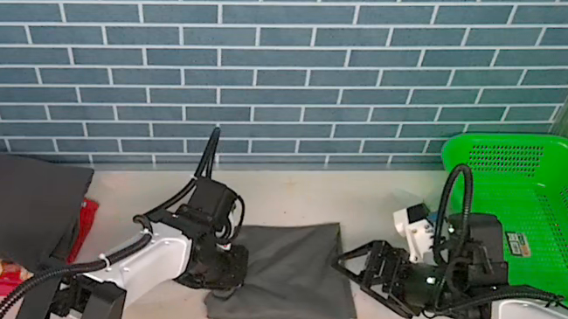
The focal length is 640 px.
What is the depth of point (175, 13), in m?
1.016
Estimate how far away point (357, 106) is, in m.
1.162
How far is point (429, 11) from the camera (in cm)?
102.0
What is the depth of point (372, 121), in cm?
119.3
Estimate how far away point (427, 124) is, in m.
1.202
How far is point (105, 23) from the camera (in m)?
1.035
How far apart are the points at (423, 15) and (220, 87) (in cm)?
35.2
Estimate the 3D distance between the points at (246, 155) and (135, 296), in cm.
61.6
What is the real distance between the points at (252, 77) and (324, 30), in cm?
14.6
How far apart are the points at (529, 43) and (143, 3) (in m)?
0.639
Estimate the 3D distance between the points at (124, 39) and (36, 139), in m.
0.293
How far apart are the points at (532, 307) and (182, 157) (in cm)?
74.8
